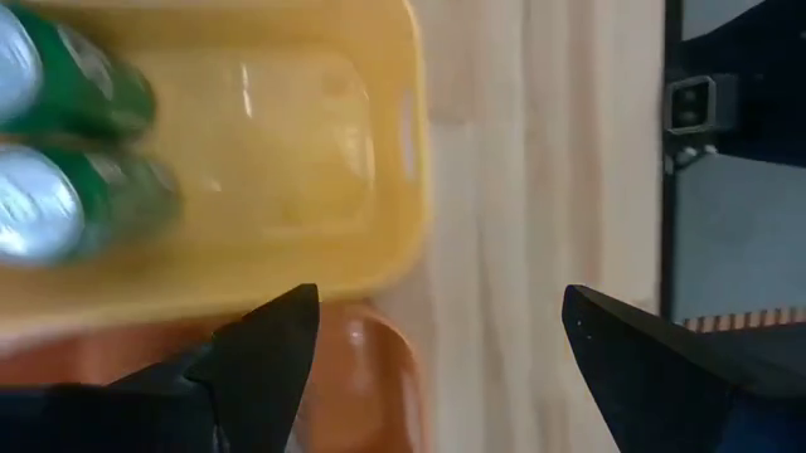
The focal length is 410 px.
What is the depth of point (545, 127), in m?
0.36
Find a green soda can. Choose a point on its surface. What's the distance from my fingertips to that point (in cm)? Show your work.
Where the fingertips would meet: pixel (444, 301), depth ≈ 11.0 cm
Green soda can: pixel (85, 200), depth ≈ 20.6 cm
Ahead = object depth - fingertip depth = 20.6 - 11.0 = 9.6 cm
Right of the fingertips ≈ -17.4 cm
Down from the fingertips ≈ -3.4 cm
Distance = sqrt(ahead^2 + right^2 + down^2) = sqrt(9.6^2 + (-17.4)^2 + (-3.4)^2) = 20.2 cm
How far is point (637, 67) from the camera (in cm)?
37.2
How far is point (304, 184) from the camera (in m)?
0.33
